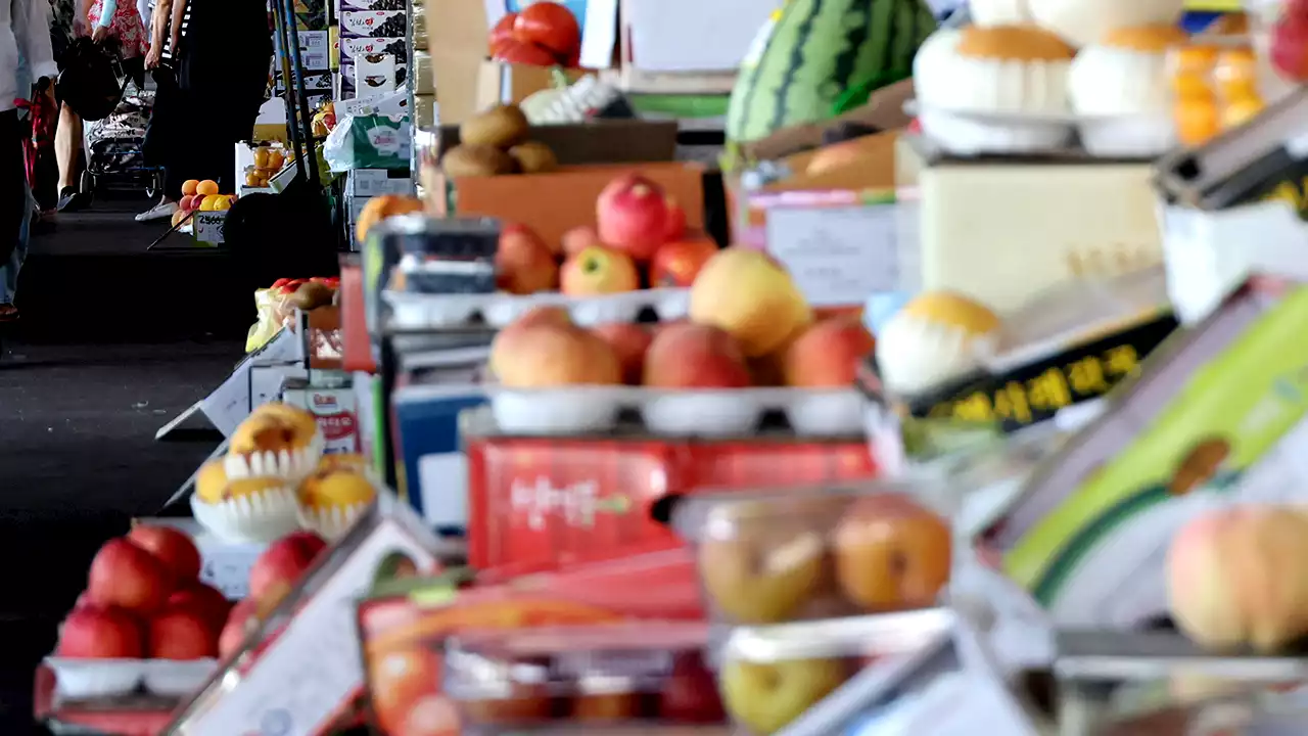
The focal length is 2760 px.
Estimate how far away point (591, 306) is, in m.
2.49
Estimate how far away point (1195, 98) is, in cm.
202.4
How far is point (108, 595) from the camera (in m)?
2.67
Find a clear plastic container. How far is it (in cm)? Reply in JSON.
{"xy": [822, 549], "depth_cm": 167.0}
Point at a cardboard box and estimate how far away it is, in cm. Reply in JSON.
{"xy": [620, 489], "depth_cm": 197.3}
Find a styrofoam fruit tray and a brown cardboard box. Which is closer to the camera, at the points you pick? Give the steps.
Styrofoam fruit tray: at (675, 410), depth ≈ 204.9 cm
Brown cardboard box: at (568, 194), depth ≈ 296.6 cm
Comparison: 204.9 < 296.6
Closer: styrofoam fruit tray
